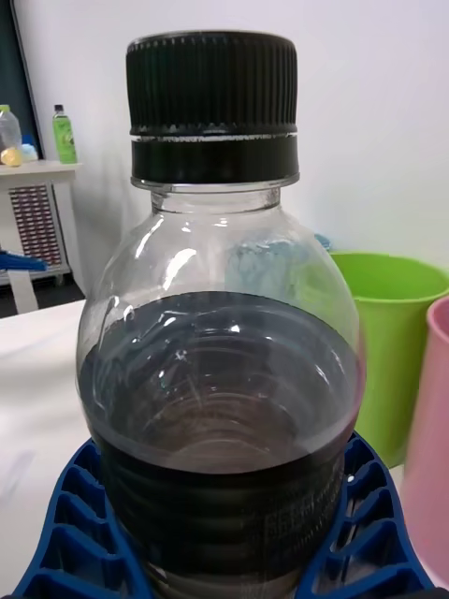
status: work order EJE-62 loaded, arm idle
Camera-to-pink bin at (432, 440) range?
29.9 cm
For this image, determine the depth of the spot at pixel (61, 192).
268.9 cm
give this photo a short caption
clear bottle in a blue gripper
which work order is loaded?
EJE-62
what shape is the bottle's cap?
a short ridged cylinder
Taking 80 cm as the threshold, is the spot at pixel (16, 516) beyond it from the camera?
no
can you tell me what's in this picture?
a clear plastic bottle with a black cap and a dark lower part sits between blue gripper fingers, with a green and a pink container to the right and a white table behind.
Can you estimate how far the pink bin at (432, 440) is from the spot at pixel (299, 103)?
50.1 cm
